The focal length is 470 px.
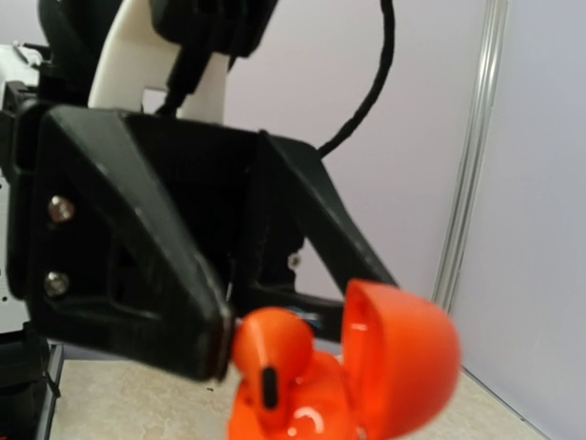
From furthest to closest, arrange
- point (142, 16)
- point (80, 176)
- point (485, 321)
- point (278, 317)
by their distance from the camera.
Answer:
point (485, 321) → point (142, 16) → point (80, 176) → point (278, 317)

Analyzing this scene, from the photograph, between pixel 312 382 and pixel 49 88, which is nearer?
pixel 312 382

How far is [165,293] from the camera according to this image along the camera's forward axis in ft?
0.29

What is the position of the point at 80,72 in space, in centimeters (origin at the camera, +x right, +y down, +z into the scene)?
(-9.0, -6.4, 18.8)

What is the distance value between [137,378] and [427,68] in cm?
73.0

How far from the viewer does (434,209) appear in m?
0.91

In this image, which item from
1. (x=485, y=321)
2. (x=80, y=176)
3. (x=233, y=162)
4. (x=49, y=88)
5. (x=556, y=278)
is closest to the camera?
(x=80, y=176)

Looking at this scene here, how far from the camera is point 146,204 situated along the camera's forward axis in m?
0.10

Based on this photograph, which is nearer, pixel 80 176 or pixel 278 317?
pixel 278 317

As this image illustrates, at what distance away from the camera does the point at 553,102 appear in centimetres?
72.0

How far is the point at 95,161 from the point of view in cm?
10.1

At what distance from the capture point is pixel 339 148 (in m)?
0.81

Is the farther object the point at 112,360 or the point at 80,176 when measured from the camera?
the point at 112,360

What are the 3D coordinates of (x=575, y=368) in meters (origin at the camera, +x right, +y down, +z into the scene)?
(0.449, 0.231, 0.644)

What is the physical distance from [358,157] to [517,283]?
0.36 meters

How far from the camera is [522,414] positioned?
2.382ft

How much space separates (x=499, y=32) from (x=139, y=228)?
0.94 m

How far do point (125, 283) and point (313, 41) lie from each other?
69.4cm

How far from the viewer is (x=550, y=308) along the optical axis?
2.309 feet

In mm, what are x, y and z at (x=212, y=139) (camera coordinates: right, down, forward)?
(-24, -26, 148)

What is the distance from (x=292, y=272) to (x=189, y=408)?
54.3 cm

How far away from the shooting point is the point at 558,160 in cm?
70.9

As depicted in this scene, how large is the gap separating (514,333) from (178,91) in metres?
0.80
